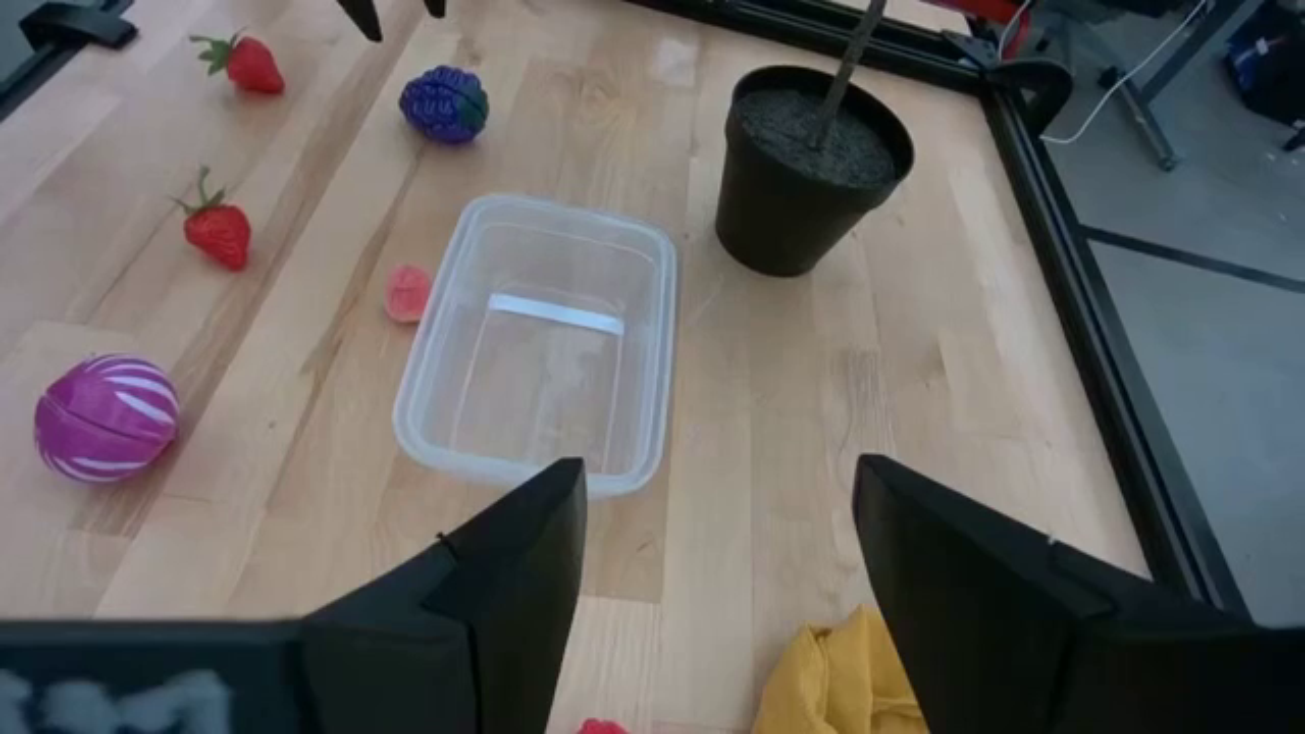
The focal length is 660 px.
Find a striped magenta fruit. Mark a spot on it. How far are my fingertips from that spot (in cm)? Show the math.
Where the fingertips would meet: at (718, 482), depth ≈ 10.9 cm
Striped magenta fruit: at (107, 408), depth ≈ 26.8 cm
Ahead = object depth - fingertip depth = 26.8 - 10.9 = 15.9 cm
Right of the fingertips ≈ -23.5 cm
Down from the fingertips ≈ -0.2 cm
Total distance = √(ahead² + right² + down²) = √(15.9² + (-23.5)² + (-0.2)²) = 28.4 cm
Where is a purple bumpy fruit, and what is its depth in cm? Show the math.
Location: (441, 100)
Edge pixels: (404, 90), (486, 117)
Span in pixels = √((486 - 404)² + (117 - 90)²) = 86 px
True span ≈ 5.6 cm
Distance = focal length · true span / span in pixels = 660 · 5.6 / 86 = 43.0 cm
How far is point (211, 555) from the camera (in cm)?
28.6
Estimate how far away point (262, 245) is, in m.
0.381
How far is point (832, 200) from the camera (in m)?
0.385
